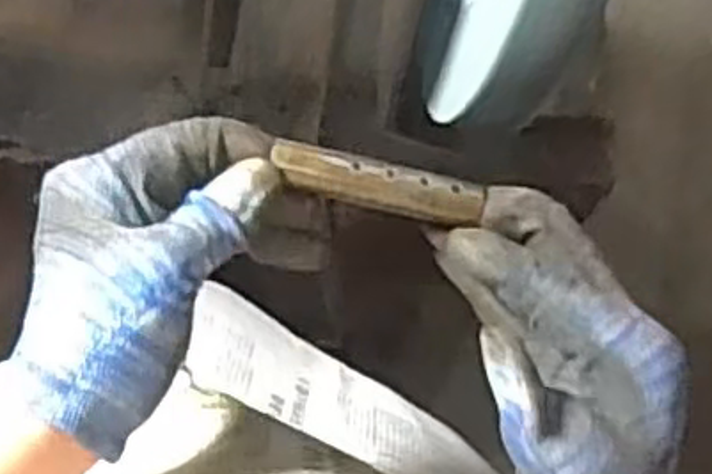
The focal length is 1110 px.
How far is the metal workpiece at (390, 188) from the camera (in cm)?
39.3
